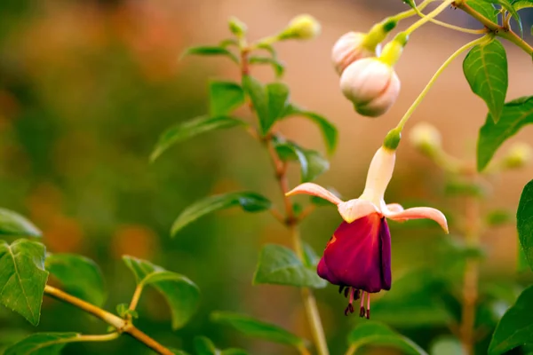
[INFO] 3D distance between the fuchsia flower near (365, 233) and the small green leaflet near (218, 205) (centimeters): 9.7
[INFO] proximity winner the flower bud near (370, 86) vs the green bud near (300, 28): flower bud
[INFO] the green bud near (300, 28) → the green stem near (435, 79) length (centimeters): 16.1
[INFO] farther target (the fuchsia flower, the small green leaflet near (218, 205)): small green leaflet
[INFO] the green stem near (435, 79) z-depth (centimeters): 29.6
